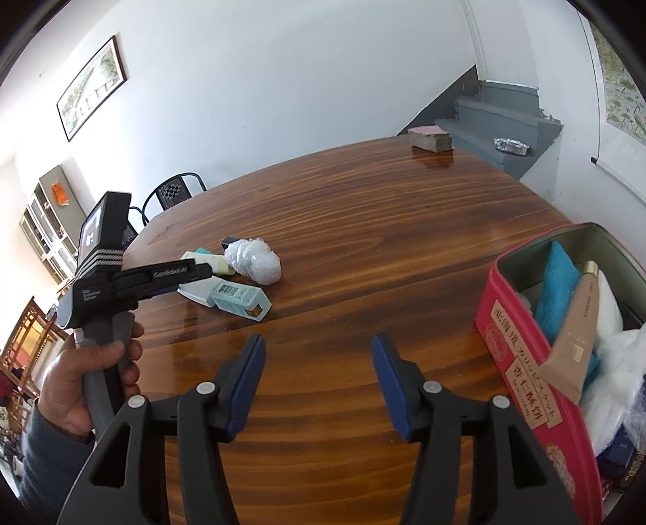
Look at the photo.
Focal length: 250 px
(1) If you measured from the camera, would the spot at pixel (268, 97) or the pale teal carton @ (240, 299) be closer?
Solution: the pale teal carton @ (240, 299)
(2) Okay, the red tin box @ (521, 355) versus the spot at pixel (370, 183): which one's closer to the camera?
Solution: the red tin box @ (521, 355)
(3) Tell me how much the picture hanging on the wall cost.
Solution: I can't tell what the picture cost from this photo.
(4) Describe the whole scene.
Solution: A gripper with blue-tipped fingers faces a dark, wood-grained table in a white-walled room with grey stairs at the back. A small group of items, including a pale box and a white crumpled bundle, sits on the table, and an open red container full of assorted things is on the right. On the left, a hand holds a black handheld device.
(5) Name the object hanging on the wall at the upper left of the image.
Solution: It is a framed picture with a dark frame.
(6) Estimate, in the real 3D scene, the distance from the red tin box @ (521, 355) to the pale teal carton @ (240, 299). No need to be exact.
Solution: 236 mm
